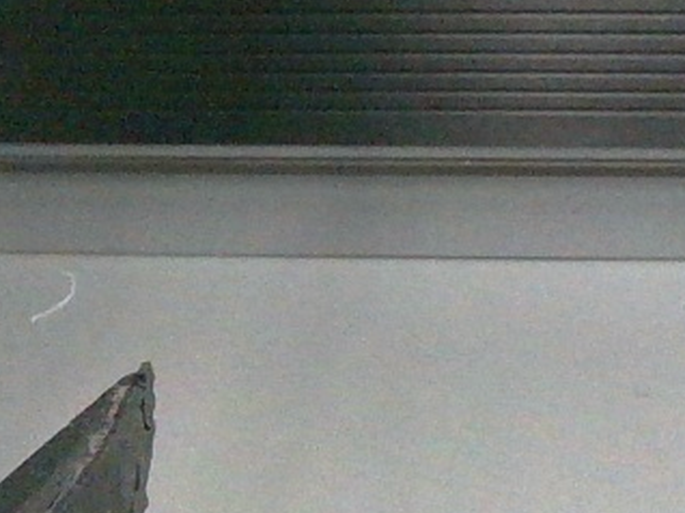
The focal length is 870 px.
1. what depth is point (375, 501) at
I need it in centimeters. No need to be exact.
82 centimeters
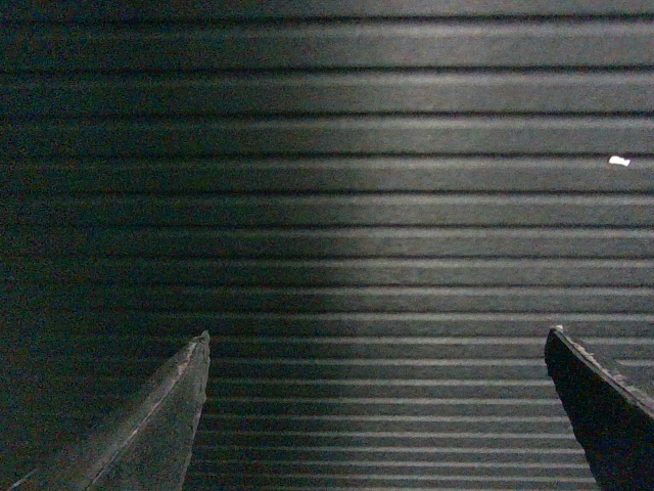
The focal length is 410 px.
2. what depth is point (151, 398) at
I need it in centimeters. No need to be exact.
8 centimeters
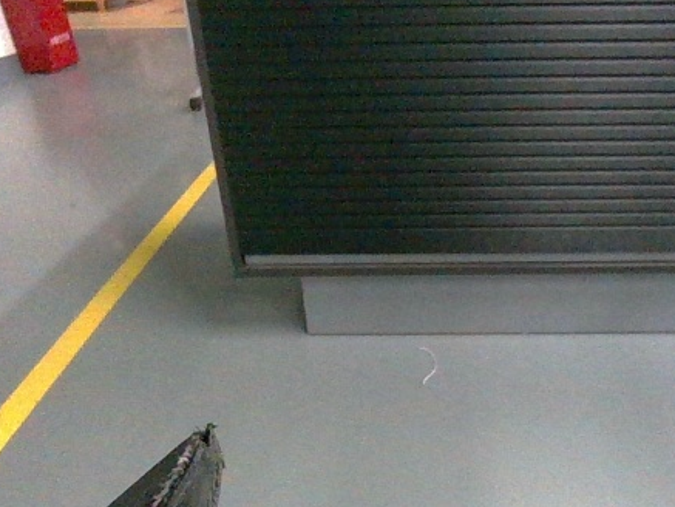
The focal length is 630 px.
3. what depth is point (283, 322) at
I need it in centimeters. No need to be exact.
120 centimeters
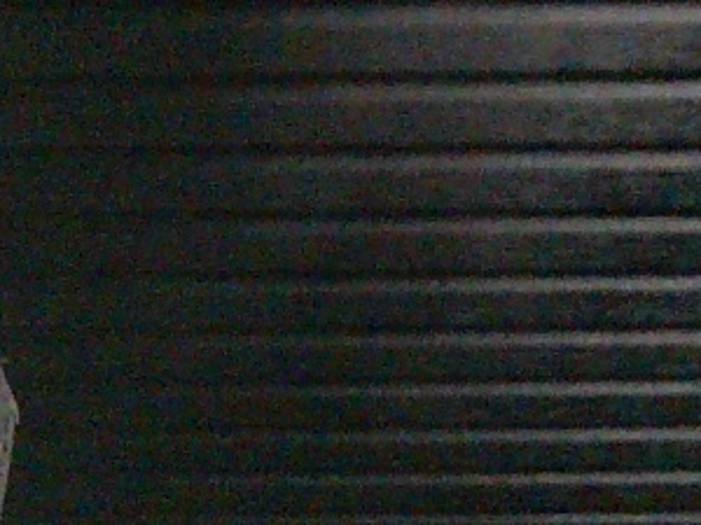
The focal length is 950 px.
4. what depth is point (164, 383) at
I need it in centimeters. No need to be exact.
32 centimeters
